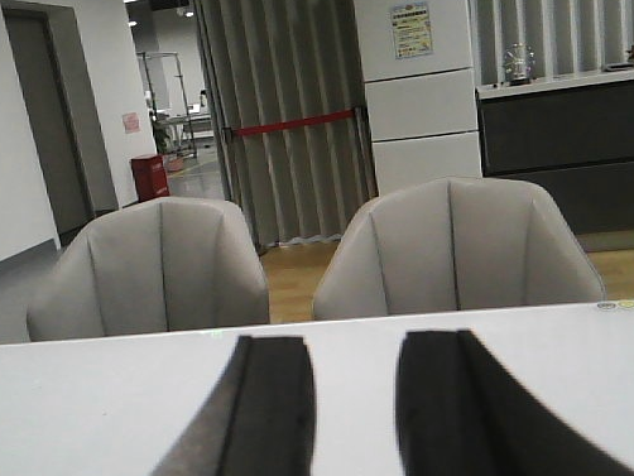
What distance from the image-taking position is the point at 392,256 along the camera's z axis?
1.098 meters

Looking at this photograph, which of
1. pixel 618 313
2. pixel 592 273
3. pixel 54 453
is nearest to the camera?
pixel 54 453

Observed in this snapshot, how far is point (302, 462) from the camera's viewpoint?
0.272 ft

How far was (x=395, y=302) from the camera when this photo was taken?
1.096m

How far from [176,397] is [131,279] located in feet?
1.835

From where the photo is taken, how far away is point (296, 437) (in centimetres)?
8.5

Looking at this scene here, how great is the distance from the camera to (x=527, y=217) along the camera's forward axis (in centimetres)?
102.6

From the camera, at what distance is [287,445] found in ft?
0.274

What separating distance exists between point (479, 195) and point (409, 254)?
159mm

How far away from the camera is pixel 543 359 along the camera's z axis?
762 mm

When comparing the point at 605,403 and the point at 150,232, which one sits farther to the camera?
the point at 150,232

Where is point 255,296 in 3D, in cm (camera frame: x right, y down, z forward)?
(-11.4, 10.8, 117.4)

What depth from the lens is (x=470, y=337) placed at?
0.105 metres

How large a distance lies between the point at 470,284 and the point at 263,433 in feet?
3.393

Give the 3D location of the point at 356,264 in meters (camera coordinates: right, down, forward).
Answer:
(0.070, 0.046, 1.087)

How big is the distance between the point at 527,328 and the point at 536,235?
0.730ft

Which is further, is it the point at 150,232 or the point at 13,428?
the point at 150,232

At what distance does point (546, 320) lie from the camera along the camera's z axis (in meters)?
0.863

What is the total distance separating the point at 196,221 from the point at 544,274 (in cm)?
68.4

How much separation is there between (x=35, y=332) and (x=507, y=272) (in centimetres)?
87.8

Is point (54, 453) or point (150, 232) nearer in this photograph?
point (54, 453)

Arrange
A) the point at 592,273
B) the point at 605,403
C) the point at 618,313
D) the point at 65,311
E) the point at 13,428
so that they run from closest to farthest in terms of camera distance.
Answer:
the point at 605,403
the point at 13,428
the point at 618,313
the point at 592,273
the point at 65,311

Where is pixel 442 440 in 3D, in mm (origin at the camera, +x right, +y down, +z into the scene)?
(17, 28, 87)
